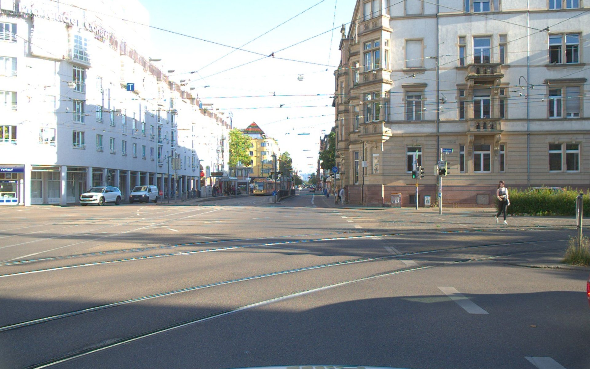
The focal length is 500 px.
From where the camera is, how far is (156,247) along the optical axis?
12598 millimetres

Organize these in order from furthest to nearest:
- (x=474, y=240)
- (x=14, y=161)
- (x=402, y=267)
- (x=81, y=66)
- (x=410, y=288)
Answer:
(x=81, y=66) > (x=14, y=161) > (x=474, y=240) > (x=402, y=267) > (x=410, y=288)

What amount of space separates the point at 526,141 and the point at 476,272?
105 ft

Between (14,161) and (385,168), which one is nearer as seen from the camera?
(385,168)

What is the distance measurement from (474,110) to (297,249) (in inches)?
1411

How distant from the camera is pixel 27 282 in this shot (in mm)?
7990

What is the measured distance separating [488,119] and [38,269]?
33811 millimetres

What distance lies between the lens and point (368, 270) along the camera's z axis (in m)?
8.94

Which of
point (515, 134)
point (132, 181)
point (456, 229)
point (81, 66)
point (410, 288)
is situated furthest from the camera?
point (132, 181)

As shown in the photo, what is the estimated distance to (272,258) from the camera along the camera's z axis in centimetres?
1047

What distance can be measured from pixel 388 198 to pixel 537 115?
12598 millimetres

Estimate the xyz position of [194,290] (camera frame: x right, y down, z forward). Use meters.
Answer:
(-1.56, 1.54, 7.35)

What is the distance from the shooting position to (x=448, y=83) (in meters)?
38.3

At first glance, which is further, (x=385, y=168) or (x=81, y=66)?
(x=81, y=66)

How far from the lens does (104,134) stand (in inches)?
1976

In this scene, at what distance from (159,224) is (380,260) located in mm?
12479

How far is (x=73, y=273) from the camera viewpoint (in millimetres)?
8836

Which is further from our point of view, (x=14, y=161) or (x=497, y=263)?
(x=14, y=161)

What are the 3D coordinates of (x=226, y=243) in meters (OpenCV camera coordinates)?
(-1.97, 1.59, 13.37)

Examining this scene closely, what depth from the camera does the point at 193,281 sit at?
7964 millimetres

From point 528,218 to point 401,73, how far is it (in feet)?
61.7

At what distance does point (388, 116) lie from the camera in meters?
39.0

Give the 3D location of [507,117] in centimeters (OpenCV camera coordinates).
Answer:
(1577, -466, 3764)
